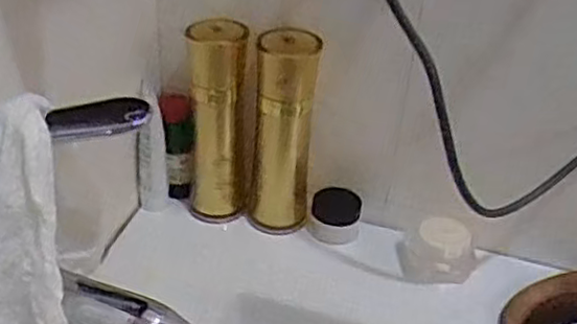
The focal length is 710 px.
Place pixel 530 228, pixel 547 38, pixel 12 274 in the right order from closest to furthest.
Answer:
1. pixel 12 274
2. pixel 547 38
3. pixel 530 228

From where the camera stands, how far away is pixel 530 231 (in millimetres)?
642

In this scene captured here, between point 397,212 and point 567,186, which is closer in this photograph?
point 567,186

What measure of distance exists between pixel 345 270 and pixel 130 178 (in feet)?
0.707

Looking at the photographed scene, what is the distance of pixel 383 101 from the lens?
0.642m

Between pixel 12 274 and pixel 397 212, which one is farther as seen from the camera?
pixel 397 212

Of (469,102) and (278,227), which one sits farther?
(278,227)

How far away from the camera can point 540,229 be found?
2.094 feet

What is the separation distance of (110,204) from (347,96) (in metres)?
0.242

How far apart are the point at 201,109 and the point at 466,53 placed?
0.222 m

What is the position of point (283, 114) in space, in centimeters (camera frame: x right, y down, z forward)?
(-0.5, -3.9, 60.1)

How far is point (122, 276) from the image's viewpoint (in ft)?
1.965

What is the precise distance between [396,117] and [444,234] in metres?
0.110

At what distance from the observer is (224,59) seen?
23.33 inches

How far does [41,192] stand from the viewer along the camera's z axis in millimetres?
269

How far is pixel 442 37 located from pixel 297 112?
0.414 ft

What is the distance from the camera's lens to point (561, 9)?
56.3cm

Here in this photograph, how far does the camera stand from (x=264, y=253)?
64.5cm

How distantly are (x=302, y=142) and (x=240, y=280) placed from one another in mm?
131

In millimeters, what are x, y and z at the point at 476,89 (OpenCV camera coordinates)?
(147, -57, 598)

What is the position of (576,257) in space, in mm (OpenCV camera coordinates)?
(245, 83, 646)

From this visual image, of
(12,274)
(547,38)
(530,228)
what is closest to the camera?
(12,274)

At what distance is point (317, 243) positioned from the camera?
65.7 cm
